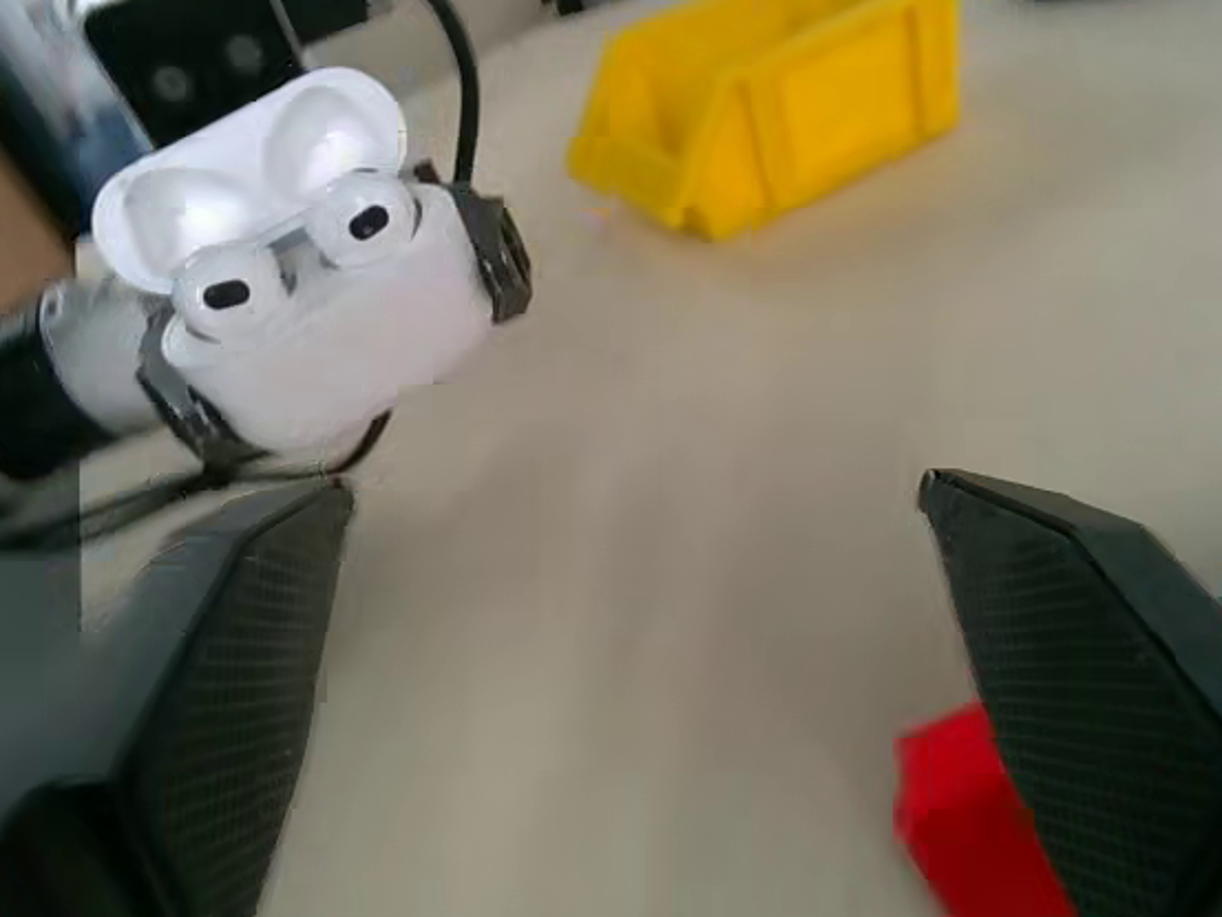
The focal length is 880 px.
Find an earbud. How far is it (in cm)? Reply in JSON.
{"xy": [361, 222], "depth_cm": 14.1}
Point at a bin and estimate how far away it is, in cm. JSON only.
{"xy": [789, 80], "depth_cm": 38.0}
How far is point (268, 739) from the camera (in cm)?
7.4
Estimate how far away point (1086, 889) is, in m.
0.072
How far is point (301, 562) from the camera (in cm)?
8.5
